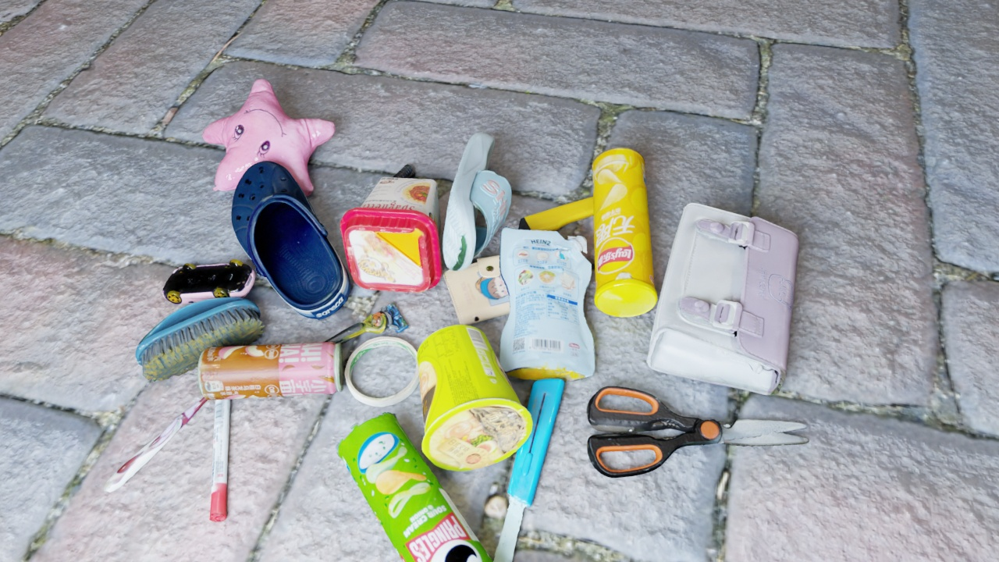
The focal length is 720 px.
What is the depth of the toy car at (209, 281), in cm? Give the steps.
Opposite edges: (163, 286), (255, 278)
Real size parallel to the image plane ≈ 11.5 cm
Size in pixels = √((255 − 163)² + (286 − 278)²) = 92 px
Distance from the camera = focal length × real size ÷ size in pixels = 720 × 11.5 ÷ 92 = 90.0 cm
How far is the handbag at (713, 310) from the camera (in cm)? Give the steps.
Opposite edges: (746, 217), (711, 383)
Real size parallel to the image plane ≈ 19.2 cm
Size in pixels = √((746 − 711)² + (383 − 217)²) = 170 px
Distance from the camera = focal length × real size ÷ size in pixels = 720 × 19.2 ÷ 170 = 81.3 cm
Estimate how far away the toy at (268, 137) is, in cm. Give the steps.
Opposite edges: (202, 133), (334, 133)
Real size parallel to the image plane ≈ 18.6 cm
Size in pixels = 334 − 202 = 132 px
Distance from the camera = focal length × real size ÷ size in pixels = 720 × 18.6 ÷ 132 = 101.5 cm
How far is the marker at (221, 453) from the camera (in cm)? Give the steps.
Opposite edges: (222, 399), (218, 522)
Real size parallel to the image plane ≈ 13.0 cm
Size in pixels = √((222 − 218)² + (522 − 399)²) = 123 px
Distance from the camera = focal length × real size ÷ size in pixels = 720 × 13.0 ÷ 123 = 76.1 cm
